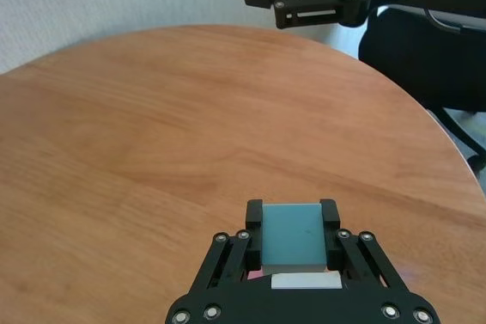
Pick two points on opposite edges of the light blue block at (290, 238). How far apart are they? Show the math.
Physical size ≈ 2.8 cm
Edge pixels: (262, 239), (323, 237)
Size in pixels = √((323 − 262)² + (239 − 237)²) = 61 px
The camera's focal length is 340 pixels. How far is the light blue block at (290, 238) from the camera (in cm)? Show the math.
Depth = focal length × physical size / size in pixels = 340 × 2.8 / 61 = 15.6 cm
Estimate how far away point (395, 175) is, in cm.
31.8
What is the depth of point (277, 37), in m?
0.501
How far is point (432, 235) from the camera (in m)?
0.273
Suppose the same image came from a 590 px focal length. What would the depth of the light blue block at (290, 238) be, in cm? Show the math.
Depth = focal length × physical size / size in pixels = 590 × 2.8 / 61 = 27.1 cm
